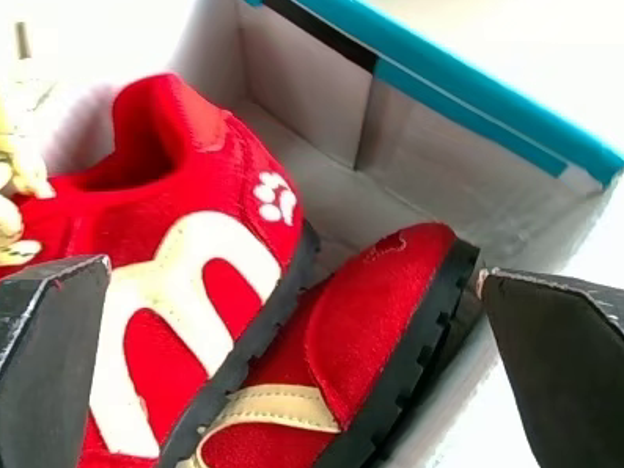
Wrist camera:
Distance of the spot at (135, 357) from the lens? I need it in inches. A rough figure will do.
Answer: 6 in
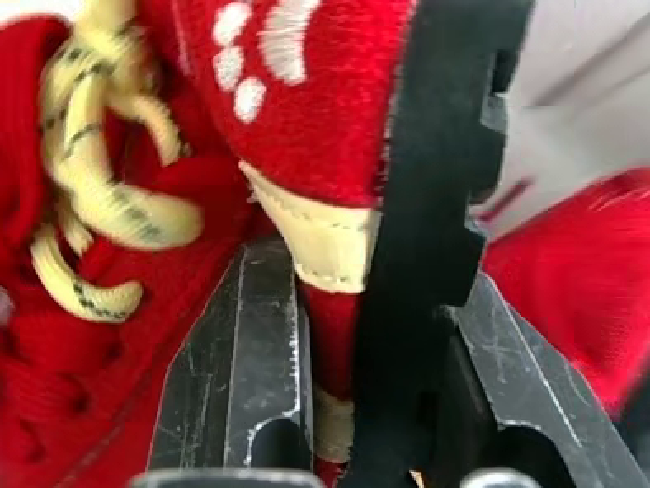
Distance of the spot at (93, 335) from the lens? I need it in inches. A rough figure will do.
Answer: 4 in
